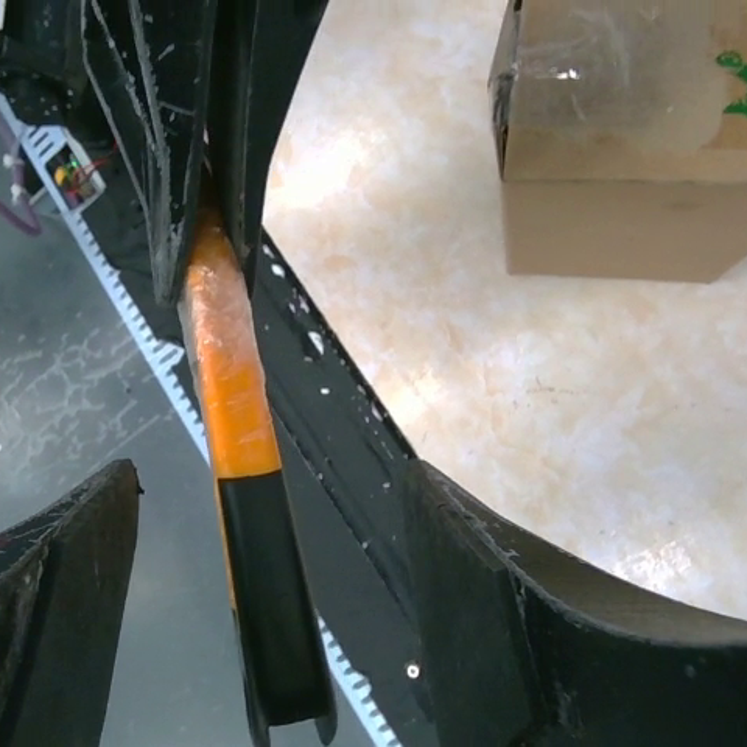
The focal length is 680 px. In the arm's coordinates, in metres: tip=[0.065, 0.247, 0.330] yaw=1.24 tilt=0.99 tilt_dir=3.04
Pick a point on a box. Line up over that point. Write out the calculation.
Box: at (669, 101)
Spot straight below the gripper: (270, 470)
Error right in the picture ≈ 0.110 m
Error up in the picture ≈ 0.135 m
Picture right, in the arm's axes = (cos(yaw), sin(yaw)) = (cos(1.24), sin(1.24)) = (0.325, 0.946)
Picture up, in the arm's axes = (-sin(yaw), cos(yaw)) = (-0.946, 0.325)
Move = error right × picture right + error up × picture up = 0.110 × (0.325, 0.946) + 0.135 × (-0.946, 0.325) = (-0.092, 0.148) m
Goal = tip + move = (0.065, 0.247) + (-0.092, 0.148) = (-0.027, 0.395) m
Distance to move = √((-0.092)² + 0.148²) = 0.174 m
Already lined up (within 0.02 m)? 0.174 ≥ 0.02, so no
